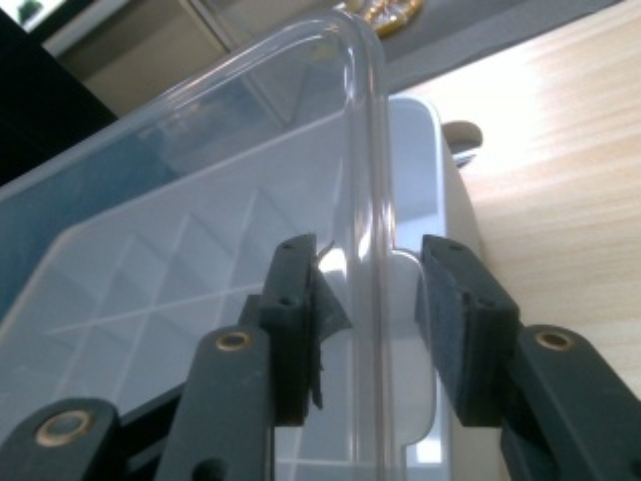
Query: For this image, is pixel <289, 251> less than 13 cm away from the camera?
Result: yes
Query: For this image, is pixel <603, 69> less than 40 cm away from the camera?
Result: yes
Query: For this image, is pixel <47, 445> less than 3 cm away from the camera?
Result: no
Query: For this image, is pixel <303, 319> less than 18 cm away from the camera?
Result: yes
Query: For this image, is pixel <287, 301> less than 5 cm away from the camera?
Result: no
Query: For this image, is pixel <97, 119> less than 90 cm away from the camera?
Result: no
